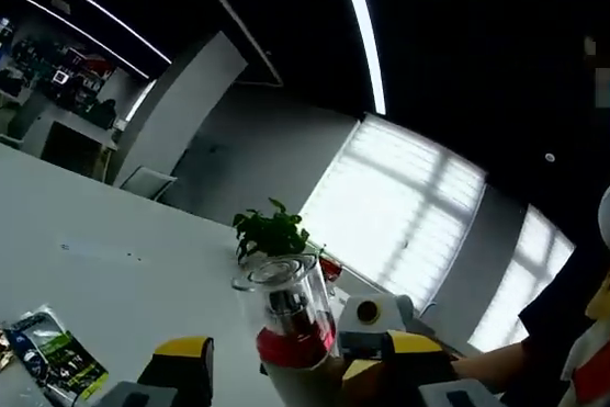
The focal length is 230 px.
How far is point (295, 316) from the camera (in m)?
0.11
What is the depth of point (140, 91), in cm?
422.9
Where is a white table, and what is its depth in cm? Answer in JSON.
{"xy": [108, 274], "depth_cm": 37.7}
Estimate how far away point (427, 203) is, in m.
2.28
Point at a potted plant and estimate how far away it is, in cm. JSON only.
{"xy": [271, 230], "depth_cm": 101.1}
